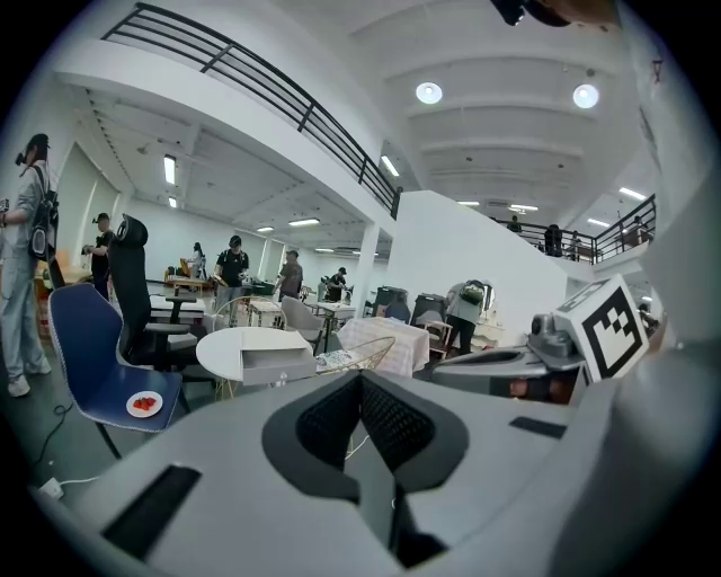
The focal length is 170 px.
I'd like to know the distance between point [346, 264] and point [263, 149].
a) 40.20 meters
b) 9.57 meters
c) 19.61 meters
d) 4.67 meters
d

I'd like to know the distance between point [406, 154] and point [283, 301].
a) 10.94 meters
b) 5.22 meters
b

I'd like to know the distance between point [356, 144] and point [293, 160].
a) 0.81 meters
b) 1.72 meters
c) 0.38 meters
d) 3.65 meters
b

